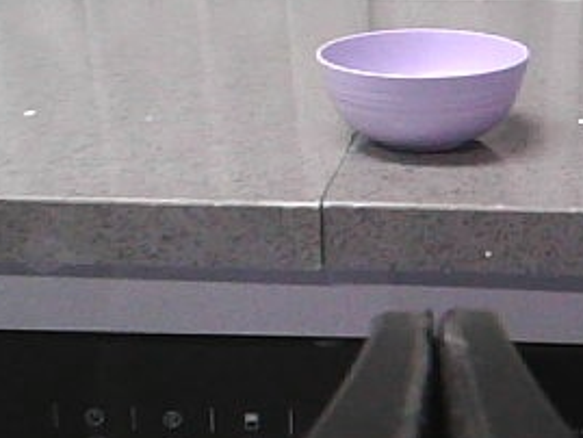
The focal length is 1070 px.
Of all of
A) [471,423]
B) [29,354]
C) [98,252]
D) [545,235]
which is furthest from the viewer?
[29,354]

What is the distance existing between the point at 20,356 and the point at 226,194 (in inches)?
6.50

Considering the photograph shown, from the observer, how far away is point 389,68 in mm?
722

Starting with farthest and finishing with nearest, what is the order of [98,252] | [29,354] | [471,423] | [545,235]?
[29,354]
[98,252]
[545,235]
[471,423]

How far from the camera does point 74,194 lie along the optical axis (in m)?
0.625

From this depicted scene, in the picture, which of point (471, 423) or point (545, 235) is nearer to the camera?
point (471, 423)

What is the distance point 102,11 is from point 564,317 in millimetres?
696

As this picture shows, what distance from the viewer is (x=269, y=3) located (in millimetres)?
1157

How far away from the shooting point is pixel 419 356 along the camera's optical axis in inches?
4.06

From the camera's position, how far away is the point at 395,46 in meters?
0.724

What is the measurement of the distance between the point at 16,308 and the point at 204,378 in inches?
4.54

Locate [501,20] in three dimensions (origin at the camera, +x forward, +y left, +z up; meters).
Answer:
(1.041, -0.207, 0.197)

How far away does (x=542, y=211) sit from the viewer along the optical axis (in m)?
0.565

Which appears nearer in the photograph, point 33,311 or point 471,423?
point 471,423

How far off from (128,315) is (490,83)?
249 mm

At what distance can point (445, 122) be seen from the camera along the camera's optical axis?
24.50 inches

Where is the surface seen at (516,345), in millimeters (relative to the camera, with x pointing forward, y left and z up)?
(613, -129, -73)

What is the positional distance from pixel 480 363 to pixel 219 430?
0.581m

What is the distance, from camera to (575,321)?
1.964ft

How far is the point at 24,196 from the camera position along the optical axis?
626 millimetres

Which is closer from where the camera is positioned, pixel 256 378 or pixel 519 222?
pixel 519 222

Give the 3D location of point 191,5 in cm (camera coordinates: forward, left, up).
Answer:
(115.3, 10.6, 22.8)

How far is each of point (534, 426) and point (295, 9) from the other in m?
1.063
